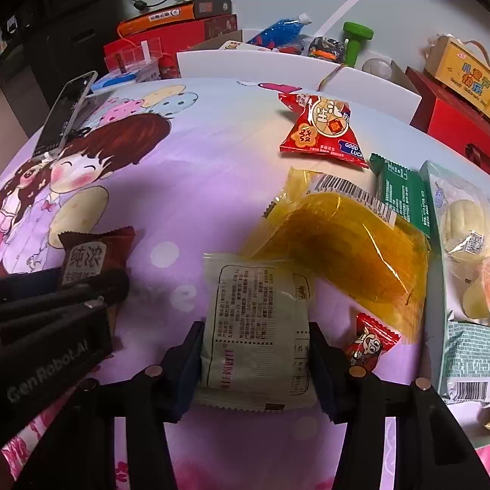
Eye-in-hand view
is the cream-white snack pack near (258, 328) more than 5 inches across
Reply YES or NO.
NO.
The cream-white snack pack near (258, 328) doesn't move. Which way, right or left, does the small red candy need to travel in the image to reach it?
Left.
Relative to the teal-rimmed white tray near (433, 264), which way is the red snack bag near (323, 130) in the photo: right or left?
Left.
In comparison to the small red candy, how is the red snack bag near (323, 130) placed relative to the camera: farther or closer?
Farther.
